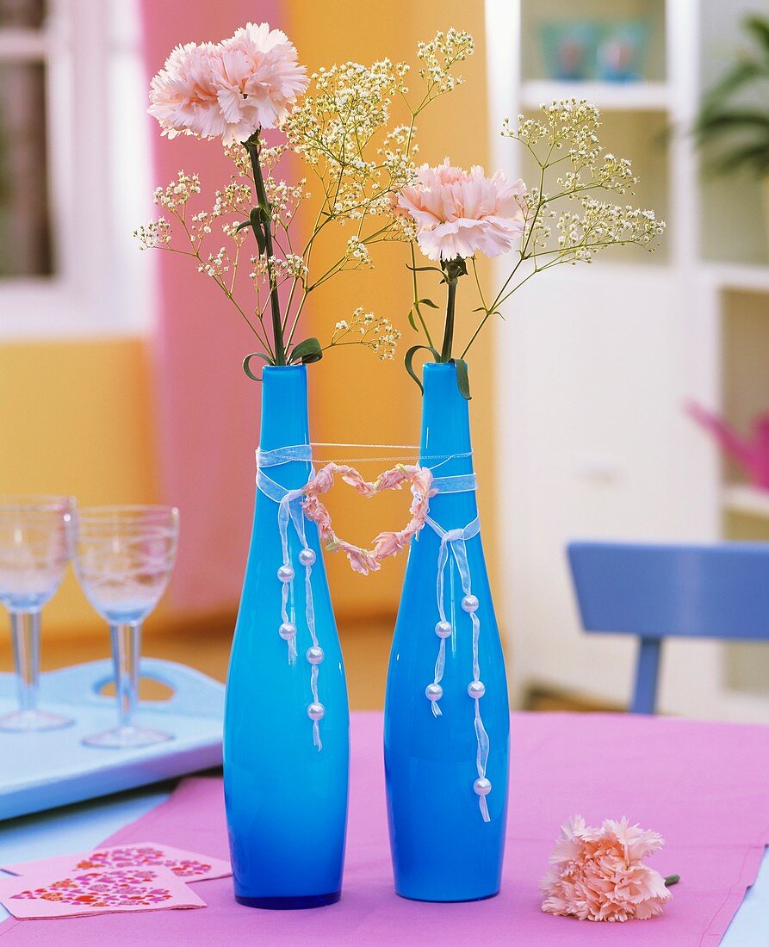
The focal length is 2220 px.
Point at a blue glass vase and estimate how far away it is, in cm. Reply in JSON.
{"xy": [284, 699], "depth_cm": 114.6}
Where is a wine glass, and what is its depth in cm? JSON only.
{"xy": [126, 595], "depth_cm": 145.0}
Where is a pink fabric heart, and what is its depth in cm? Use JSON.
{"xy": [369, 491], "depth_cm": 115.0}
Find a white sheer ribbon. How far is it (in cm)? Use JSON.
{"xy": [468, 598], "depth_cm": 114.9}
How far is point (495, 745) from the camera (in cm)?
115.3
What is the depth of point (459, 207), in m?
1.117
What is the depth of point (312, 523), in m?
1.159
